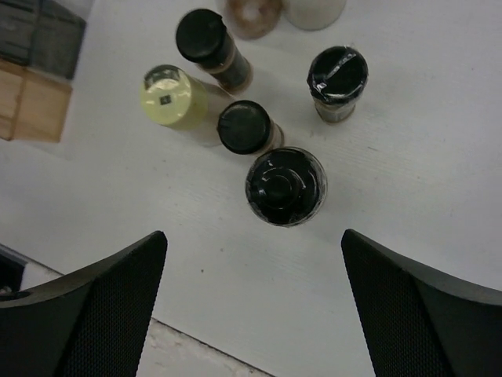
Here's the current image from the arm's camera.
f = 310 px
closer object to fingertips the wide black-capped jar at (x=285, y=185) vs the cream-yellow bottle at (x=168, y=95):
the wide black-capped jar
